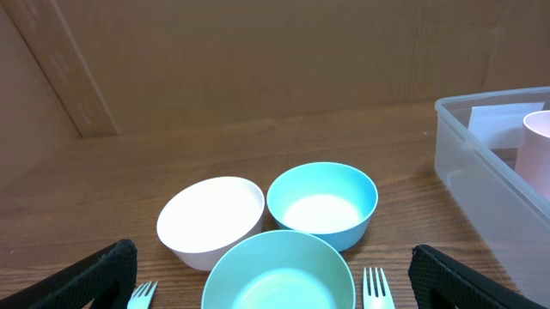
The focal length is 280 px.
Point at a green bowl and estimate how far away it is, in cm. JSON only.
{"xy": [284, 270], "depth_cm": 27.3}
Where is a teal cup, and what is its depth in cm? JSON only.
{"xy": [323, 193], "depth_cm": 37.0}
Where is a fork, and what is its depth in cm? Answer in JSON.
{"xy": [142, 295], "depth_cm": 27.0}
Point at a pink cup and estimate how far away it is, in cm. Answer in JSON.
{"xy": [534, 151], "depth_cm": 28.4}
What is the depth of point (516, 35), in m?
0.508
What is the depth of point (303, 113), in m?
0.607
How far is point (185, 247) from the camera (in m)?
0.325
